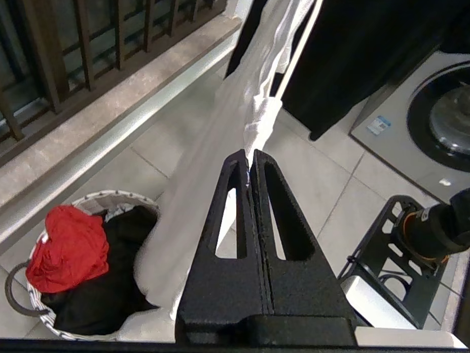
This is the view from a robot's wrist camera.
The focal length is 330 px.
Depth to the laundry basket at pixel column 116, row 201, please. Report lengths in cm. Approx. 88.8 centimetres.
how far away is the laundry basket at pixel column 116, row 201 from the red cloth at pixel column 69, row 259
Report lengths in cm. Approx. 19.1 centimetres.
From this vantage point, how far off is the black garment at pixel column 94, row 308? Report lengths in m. Approx. 0.766 metres.
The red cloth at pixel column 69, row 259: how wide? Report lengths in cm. Approx. 17.5 centimetres.
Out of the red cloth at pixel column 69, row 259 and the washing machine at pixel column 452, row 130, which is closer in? The red cloth.
